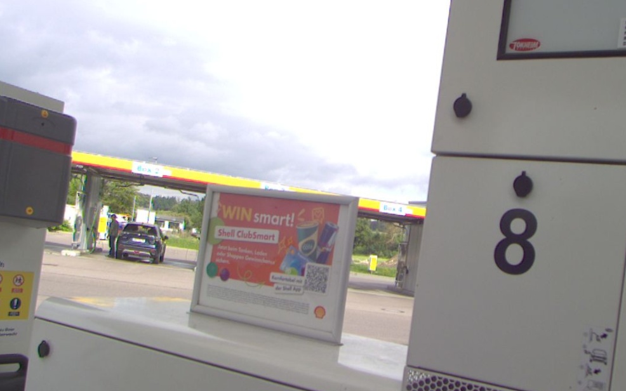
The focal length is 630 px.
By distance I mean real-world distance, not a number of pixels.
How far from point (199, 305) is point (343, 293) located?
987cm

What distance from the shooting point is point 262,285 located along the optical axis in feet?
74.8

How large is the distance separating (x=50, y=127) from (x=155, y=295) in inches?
549

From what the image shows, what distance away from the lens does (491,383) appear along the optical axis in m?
8.72

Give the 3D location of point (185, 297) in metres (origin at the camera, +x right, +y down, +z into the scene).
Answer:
(-3.22, 2.51, 15.98)

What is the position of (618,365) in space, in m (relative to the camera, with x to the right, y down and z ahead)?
(7.24, 3.87, 14.13)

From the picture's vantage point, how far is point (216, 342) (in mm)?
8992

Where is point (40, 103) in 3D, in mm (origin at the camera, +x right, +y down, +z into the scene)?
(-948, -302, 2298)

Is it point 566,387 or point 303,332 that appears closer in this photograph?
point 566,387

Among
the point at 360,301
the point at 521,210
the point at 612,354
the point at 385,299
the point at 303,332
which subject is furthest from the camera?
the point at 521,210

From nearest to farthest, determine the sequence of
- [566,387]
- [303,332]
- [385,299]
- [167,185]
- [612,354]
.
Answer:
[566,387]
[303,332]
[612,354]
[385,299]
[167,185]

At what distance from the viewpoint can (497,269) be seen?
1026 inches

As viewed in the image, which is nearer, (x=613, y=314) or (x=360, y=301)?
(x=360, y=301)

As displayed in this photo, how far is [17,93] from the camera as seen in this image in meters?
2.23

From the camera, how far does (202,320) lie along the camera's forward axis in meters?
12.5

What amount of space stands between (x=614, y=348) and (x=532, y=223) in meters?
8.26

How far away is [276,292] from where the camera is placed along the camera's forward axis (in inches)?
827

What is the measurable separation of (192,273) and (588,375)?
15.6 meters

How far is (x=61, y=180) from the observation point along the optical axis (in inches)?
82.8

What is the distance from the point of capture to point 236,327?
12.1m

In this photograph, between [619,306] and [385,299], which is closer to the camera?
[385,299]

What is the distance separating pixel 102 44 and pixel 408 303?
2231 centimetres

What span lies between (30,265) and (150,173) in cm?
2262
